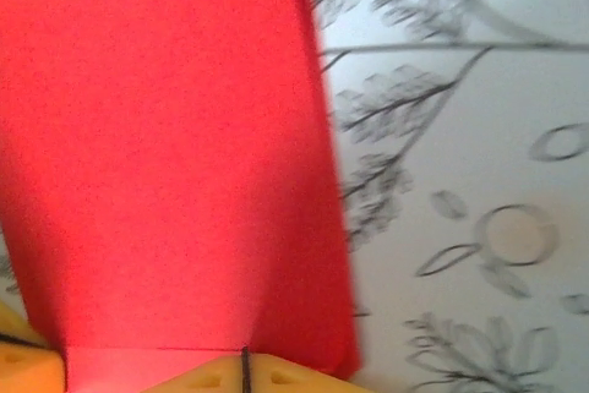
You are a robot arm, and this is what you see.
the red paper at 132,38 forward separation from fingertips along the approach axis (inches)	1.3
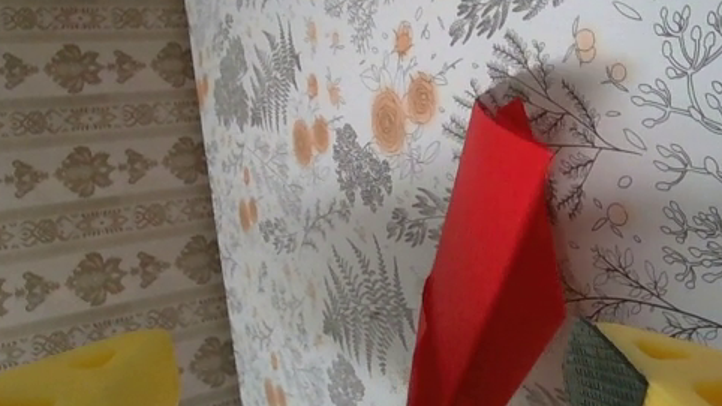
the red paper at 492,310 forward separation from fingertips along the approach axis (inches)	4.0
